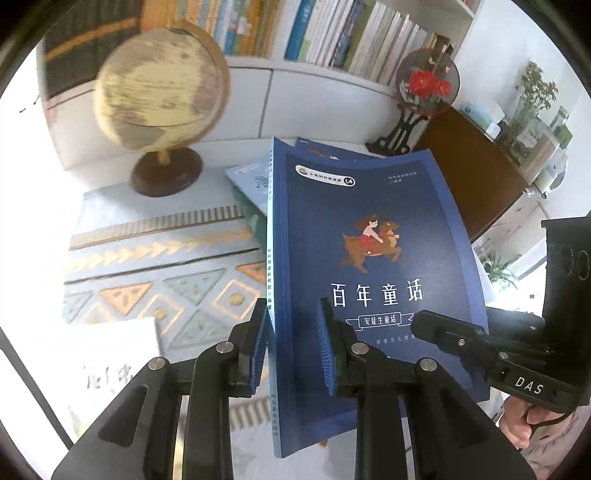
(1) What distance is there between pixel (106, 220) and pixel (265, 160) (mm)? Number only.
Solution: 308
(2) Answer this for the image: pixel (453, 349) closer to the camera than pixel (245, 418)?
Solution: Yes.
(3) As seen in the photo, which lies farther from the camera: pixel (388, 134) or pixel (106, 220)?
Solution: pixel (388, 134)
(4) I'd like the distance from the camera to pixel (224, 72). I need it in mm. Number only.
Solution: 221
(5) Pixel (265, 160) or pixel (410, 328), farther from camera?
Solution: pixel (265, 160)
